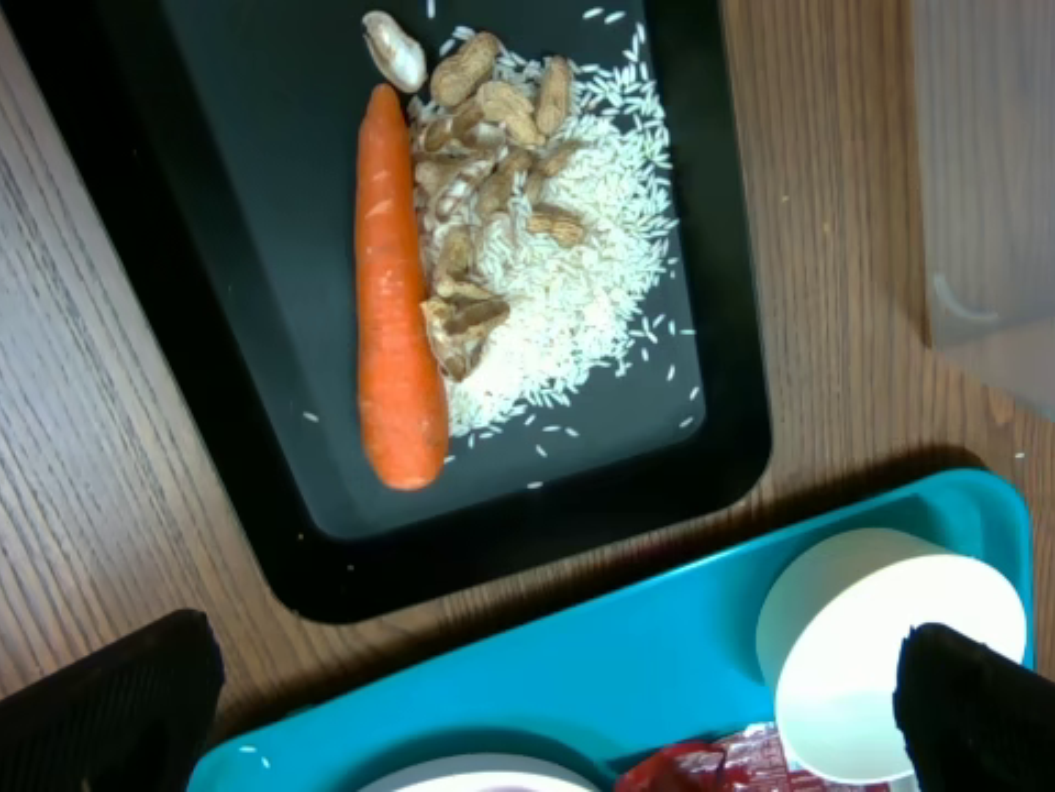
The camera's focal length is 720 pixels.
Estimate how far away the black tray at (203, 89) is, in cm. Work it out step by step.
Actual size ≈ 19.4 cm
Opposite edges: (147, 314), (745, 239)
Size in pixels = √((745 − 147)² + (314 − 239)²) = 603 px
Distance from the camera = focal length × actual size ÷ size in pixels = 720 × 19.4 ÷ 603 = 23.2 cm
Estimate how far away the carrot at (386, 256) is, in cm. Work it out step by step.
Actual size ≈ 13.0 cm
Opposite edges: (370, 99), (411, 488)
Size in pixels = √((411 − 370)² + (488 − 99)²) = 391 px
Distance from the camera = focal length × actual size ÷ size in pixels = 720 × 13.0 ÷ 391 = 23.9 cm
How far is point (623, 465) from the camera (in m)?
0.300
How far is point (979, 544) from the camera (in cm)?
35.7
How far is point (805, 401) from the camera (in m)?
0.312
